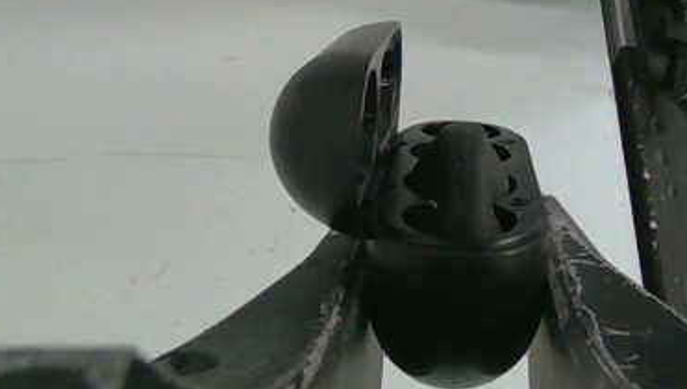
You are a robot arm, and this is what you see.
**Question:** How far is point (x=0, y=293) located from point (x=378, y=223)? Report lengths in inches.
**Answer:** about 13.0 inches

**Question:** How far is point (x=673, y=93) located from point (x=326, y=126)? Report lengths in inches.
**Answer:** about 16.6 inches

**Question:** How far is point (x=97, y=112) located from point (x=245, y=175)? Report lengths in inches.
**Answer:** about 3.4 inches

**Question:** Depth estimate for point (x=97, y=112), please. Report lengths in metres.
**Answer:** about 0.445 metres

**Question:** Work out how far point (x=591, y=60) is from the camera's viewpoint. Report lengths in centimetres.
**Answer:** about 48.4 centimetres

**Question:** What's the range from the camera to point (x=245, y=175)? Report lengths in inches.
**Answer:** about 16.9 inches

